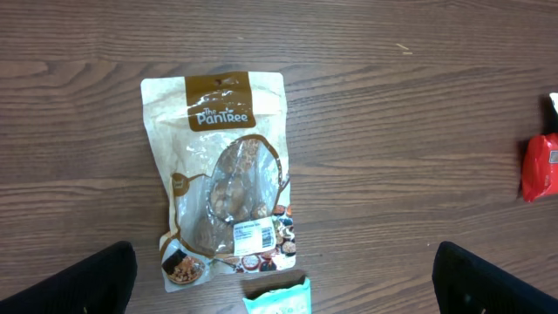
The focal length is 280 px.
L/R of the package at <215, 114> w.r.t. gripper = Left
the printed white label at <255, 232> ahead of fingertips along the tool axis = 17.5 centimeters
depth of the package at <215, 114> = 29.6 centimeters
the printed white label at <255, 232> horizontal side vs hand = Left
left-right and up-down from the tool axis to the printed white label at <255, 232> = Left 2.8 centimeters / down 14.1 centimeters
